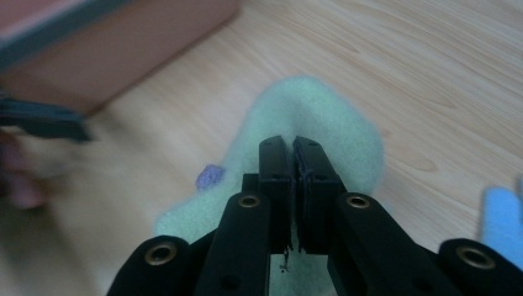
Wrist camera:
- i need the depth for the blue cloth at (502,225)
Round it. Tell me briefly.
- Approximately 7 inches.
